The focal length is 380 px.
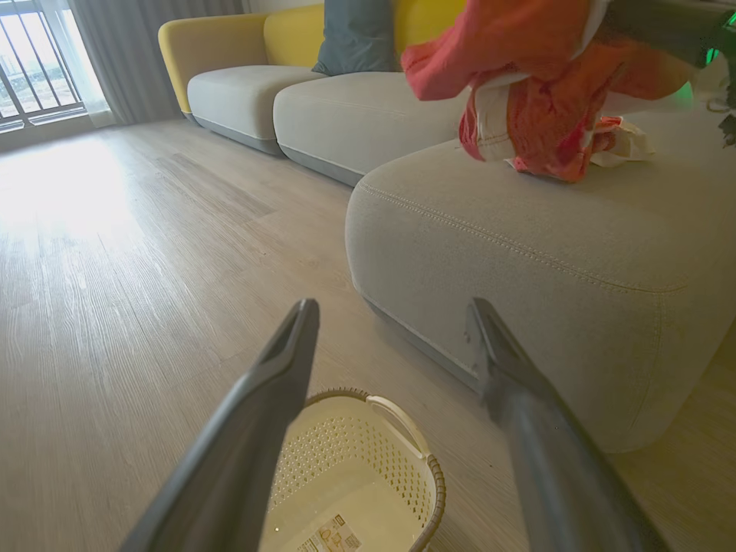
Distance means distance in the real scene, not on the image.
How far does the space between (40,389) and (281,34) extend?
226.2 centimetres

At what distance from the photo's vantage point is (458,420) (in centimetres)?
62.3

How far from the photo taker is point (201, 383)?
2.464 feet

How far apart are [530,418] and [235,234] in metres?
1.271

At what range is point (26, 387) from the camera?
2.624 ft

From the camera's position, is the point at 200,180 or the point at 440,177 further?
the point at 200,180

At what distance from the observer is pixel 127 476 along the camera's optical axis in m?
0.614

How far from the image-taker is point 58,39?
2588 millimetres

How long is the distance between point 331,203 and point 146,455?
0.949 metres

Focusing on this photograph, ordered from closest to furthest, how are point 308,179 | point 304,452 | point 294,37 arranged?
point 304,452, point 308,179, point 294,37

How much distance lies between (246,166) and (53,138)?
1973mm

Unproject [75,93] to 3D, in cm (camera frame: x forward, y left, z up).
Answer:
(277.9, 211.1, 131.8)

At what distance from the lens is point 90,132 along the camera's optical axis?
282.5 cm

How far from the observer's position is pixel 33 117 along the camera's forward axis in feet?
8.734

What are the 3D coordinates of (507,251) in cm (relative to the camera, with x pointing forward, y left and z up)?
(43.6, -16.7, 2.9)

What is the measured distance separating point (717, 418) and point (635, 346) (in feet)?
1.368

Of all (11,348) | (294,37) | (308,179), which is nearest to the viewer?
(11,348)

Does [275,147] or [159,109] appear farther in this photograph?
[159,109]

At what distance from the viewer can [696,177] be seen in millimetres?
458

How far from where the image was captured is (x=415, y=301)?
60.6 centimetres

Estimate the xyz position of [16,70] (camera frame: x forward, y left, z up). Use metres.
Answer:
(2.528, 2.335, 1.362)

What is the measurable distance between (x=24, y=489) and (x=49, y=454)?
0.195 ft

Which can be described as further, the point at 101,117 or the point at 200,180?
the point at 101,117
